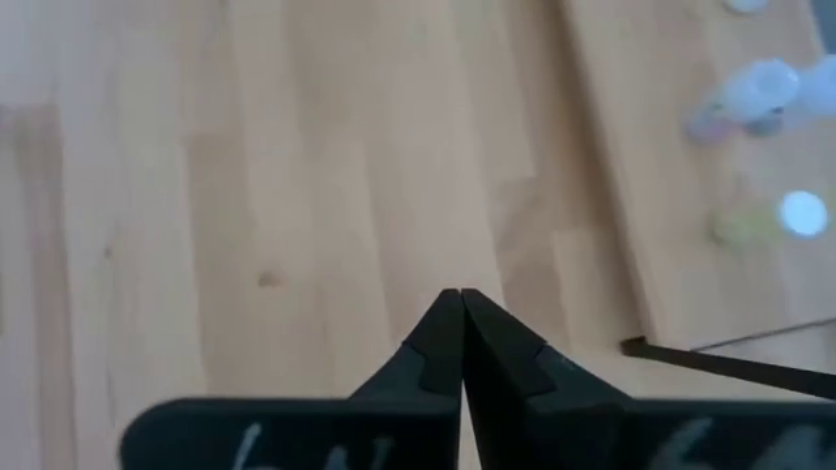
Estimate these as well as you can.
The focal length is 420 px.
Operator: Would the small whitish medicine bottle seen at column 759, row 90 make it through a 0.6 inches-wide passage?
Robot: no
